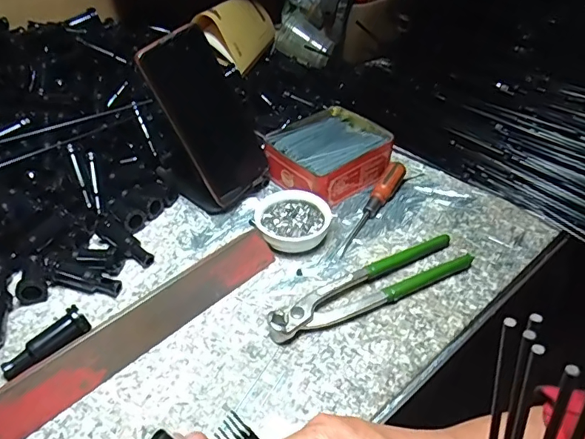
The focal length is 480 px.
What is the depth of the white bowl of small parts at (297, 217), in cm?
47.6
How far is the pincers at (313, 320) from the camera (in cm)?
42.1
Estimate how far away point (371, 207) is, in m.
0.486
